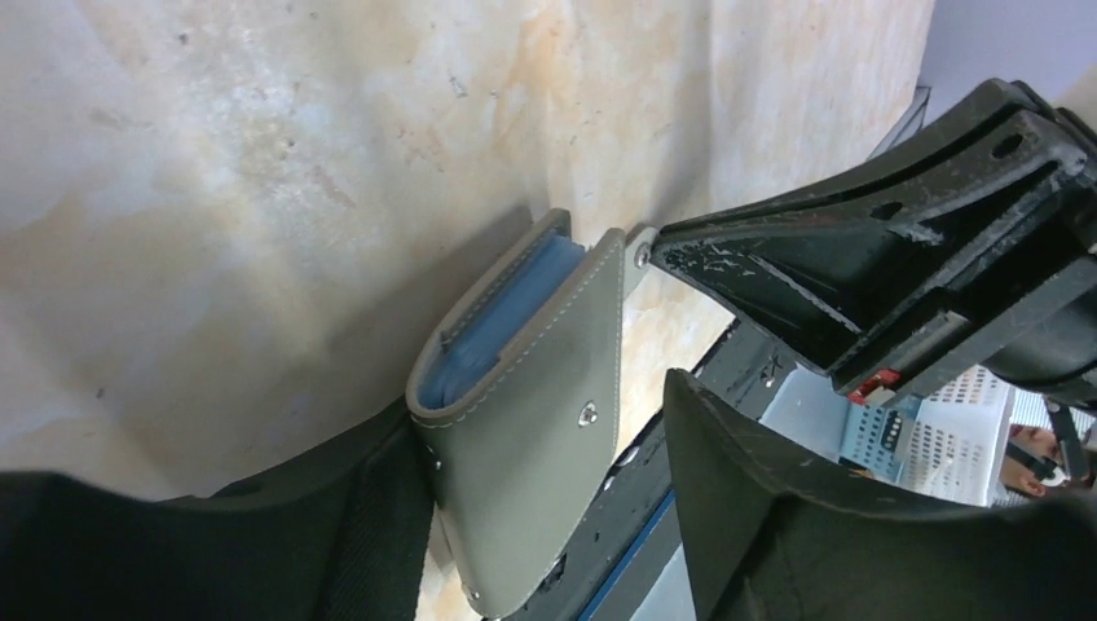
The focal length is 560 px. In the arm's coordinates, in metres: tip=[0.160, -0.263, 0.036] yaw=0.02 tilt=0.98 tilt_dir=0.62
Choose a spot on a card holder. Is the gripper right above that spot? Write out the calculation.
Card holder: at (515, 374)
Where the gripper would land: (557, 383)
Gap right in the image ≈ -0.021 m
Gap up in the image ≈ 0.012 m
Image right, in the arm's axes = (cos(yaw), sin(yaw)) = (cos(0.02), sin(0.02)) = (1.000, 0.020)
Image up, in the arm's axes = (-sin(yaw), cos(yaw)) = (-0.020, 1.000)
Move = gap right × image right + gap up × image up = -0.021 × (1.000, 0.020) + 0.012 × (-0.020, 1.000) = (-0.021, 0.012) m
New position = tip + move = (0.160, -0.263) + (-0.021, 0.012) = (0.139, -0.251) m
Distance to move = √((-0.021)² + 0.012²) = 0.024 m
Lined up (within 0.02 m)? 0.024 ≥ 0.02, so no
